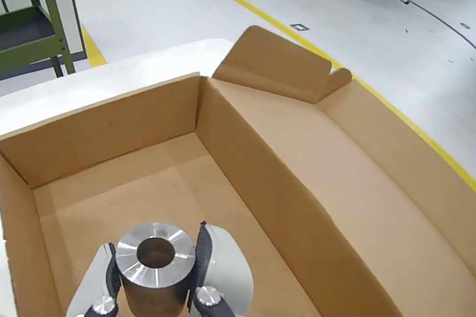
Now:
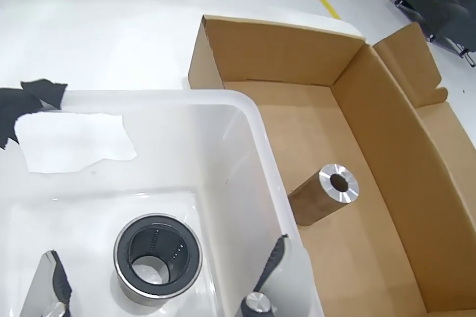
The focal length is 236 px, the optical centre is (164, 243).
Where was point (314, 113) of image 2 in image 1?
[177, 173]
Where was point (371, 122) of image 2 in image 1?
[238, 165]
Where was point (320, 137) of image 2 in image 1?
[186, 201]
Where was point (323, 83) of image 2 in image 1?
[183, 132]
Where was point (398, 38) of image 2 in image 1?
[239, 52]
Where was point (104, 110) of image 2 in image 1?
out of view
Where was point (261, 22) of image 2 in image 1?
[59, 116]
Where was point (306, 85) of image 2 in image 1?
[165, 141]
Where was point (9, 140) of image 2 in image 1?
out of view
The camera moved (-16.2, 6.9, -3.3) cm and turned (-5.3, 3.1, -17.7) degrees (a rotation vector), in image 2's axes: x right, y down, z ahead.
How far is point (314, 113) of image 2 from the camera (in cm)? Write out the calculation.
Match in image 1: (177, 173)
Lens distortion: too large to triangulate
Depth by eye: about 28.1 cm
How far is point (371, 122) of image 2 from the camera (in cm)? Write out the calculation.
Match in image 1: (238, 165)
Lens distortion: too large to triangulate
Depth by eye: about 25.7 cm
